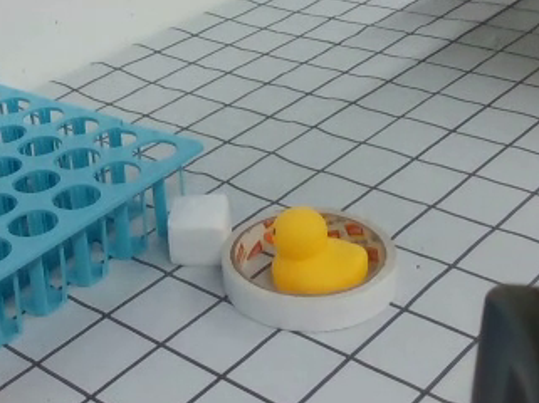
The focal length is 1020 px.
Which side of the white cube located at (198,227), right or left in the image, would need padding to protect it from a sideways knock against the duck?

right

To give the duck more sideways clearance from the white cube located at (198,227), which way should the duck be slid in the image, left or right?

right

